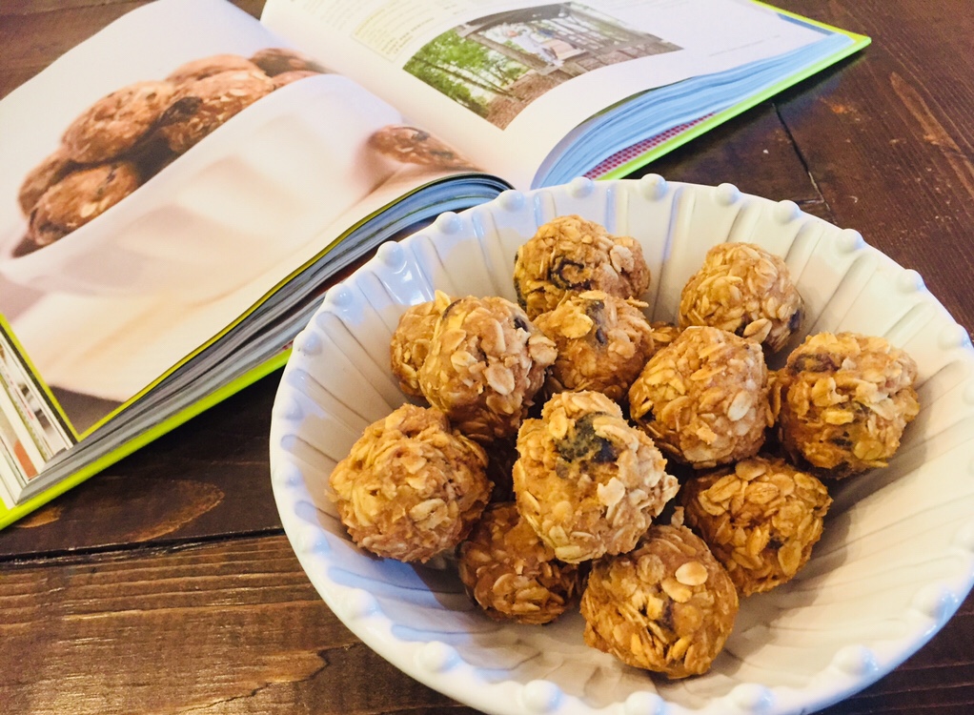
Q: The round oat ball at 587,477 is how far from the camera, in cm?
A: About 22.3 centimetres.
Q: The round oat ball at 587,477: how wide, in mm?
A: About 41 millimetres.
